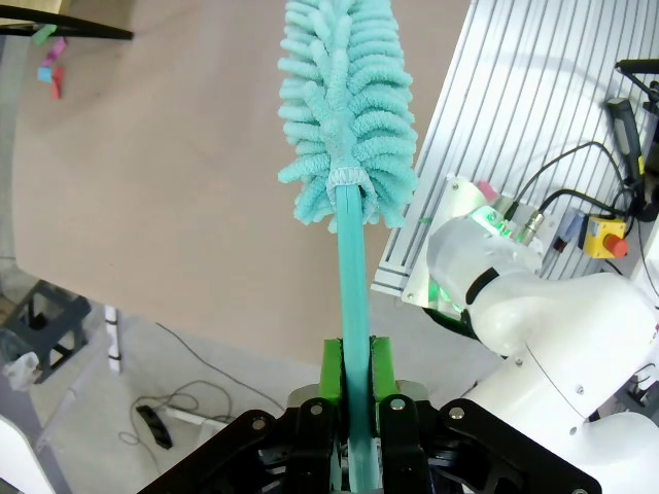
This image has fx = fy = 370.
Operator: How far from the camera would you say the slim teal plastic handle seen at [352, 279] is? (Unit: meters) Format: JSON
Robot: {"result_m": 0.133}
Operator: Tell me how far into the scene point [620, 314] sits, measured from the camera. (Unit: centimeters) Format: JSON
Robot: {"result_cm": 26.5}
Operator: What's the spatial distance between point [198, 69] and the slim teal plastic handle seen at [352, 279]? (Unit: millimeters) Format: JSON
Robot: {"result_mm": 387}
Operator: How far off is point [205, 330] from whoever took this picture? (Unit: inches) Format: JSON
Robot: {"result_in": 21.0}
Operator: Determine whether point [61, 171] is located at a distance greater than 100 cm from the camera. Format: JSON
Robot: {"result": false}
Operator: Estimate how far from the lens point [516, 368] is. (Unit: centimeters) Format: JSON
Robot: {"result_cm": 33.3}
